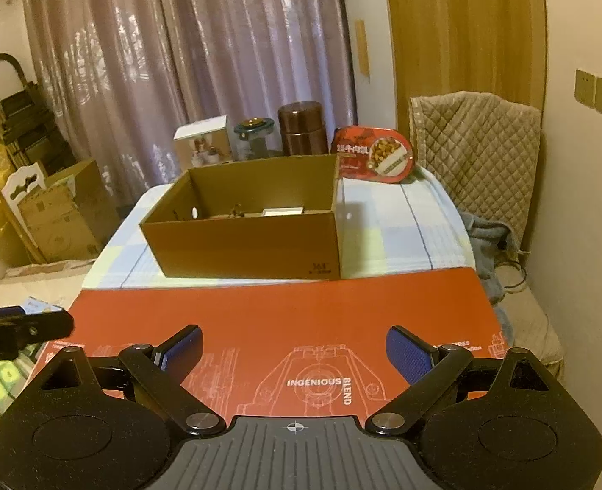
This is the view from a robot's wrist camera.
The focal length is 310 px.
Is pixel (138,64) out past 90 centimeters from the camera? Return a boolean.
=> True
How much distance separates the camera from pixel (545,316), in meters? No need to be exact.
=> 0.70 meters
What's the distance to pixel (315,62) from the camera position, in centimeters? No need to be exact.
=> 140 centimeters
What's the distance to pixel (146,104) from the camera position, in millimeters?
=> 1502 millimeters
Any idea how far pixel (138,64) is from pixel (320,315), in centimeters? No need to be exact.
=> 167 centimeters
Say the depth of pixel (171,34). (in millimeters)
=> 1226 millimeters
